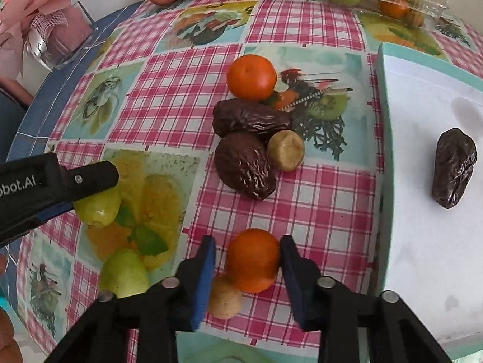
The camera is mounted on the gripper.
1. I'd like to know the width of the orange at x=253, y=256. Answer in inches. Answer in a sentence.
The orange at x=253, y=256 is approximately 1.1in in width.
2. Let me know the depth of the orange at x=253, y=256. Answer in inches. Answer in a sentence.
From the viewpoint of this photo, the orange at x=253, y=256 is 4.2in away.
